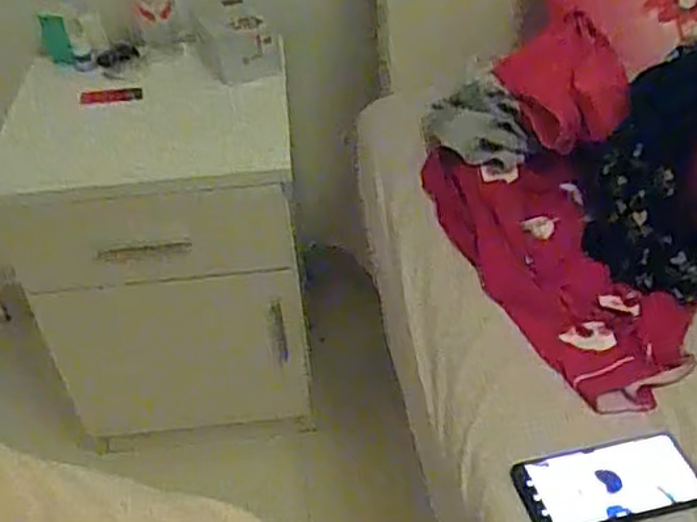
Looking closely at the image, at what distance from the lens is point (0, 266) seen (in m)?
1.07

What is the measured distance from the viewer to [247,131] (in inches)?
46.03

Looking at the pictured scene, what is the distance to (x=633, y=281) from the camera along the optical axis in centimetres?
88.5

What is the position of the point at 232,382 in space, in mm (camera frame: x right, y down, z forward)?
(-176, 185, 1226)

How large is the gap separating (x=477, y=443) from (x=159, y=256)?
51.3 centimetres

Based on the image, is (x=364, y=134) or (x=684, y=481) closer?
(x=684, y=481)

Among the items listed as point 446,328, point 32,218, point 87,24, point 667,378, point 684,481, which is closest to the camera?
point 684,481

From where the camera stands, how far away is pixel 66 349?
114.7cm

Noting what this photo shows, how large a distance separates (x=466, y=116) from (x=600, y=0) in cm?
22.8

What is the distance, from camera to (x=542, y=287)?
88.7 centimetres

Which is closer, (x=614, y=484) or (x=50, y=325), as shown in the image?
(x=614, y=484)

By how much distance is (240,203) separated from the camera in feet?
3.37

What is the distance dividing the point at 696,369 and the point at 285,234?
1.767 ft

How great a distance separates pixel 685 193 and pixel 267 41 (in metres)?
0.58

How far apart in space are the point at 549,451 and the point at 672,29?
1.871 ft

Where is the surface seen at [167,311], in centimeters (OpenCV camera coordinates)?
(-25.2, 7.1, 113.0)

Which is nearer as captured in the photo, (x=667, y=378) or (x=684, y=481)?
(x=684, y=481)

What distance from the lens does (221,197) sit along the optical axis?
40.01 inches

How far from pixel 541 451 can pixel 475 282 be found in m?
0.24

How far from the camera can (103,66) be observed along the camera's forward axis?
119.2cm

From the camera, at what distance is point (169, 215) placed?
3.392 feet

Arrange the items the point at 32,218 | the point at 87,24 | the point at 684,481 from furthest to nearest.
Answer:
the point at 87,24 → the point at 32,218 → the point at 684,481

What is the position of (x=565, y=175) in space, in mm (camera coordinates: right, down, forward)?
(257, -101, 955)
